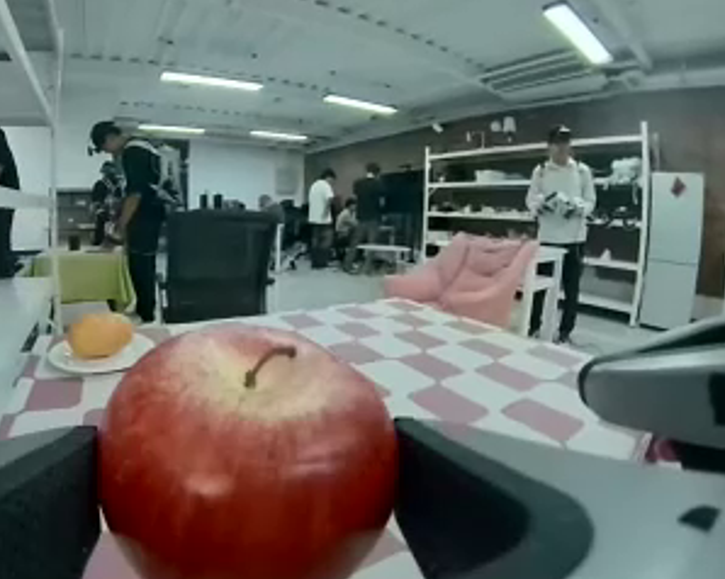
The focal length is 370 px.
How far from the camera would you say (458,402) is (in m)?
0.443

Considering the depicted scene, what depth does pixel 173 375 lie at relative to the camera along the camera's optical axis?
0.221ft

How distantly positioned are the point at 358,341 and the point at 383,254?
4.640m

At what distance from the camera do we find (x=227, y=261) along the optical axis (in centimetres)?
151.4

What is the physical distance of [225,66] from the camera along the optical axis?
12.739 ft

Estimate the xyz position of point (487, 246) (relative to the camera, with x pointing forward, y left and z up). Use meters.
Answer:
(2.317, -0.781, 0.254)

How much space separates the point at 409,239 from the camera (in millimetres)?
5307

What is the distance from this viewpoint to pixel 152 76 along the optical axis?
11.554 ft

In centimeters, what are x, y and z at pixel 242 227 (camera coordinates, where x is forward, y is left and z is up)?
(150.1, 51.1, 26.8)

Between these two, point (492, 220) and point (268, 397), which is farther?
point (492, 220)

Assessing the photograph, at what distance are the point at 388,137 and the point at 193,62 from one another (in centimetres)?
312.4

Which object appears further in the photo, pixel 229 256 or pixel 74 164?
pixel 74 164

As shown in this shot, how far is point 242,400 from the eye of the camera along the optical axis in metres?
0.067

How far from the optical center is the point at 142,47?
9.781ft

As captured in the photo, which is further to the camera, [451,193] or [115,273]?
[451,193]

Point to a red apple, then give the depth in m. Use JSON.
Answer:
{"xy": [246, 473], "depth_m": 0.060}

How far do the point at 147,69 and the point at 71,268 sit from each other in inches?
123.59

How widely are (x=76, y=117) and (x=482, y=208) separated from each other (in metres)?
5.523
